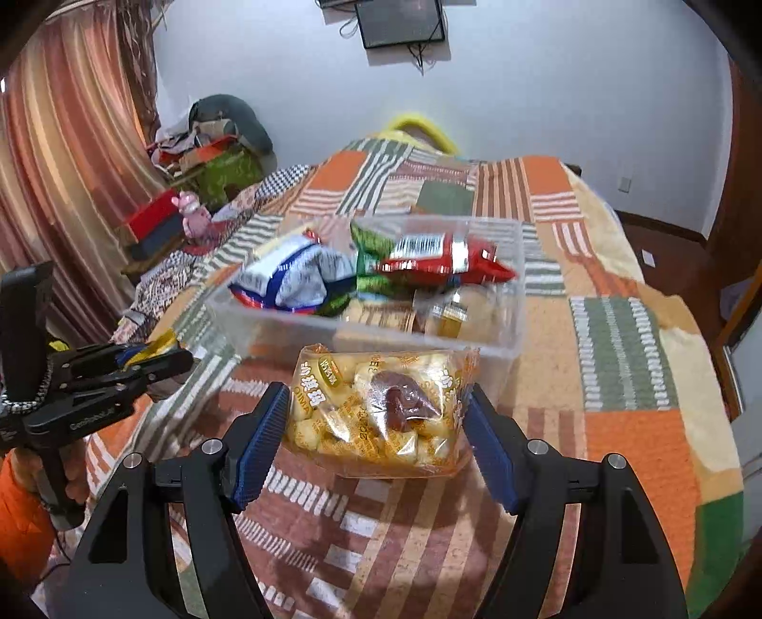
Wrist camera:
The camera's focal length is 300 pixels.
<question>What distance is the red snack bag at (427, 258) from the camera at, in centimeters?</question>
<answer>Around 18.2 cm.</answer>
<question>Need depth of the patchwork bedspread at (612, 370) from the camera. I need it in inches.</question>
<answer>Estimated at 6.9 in.</answer>
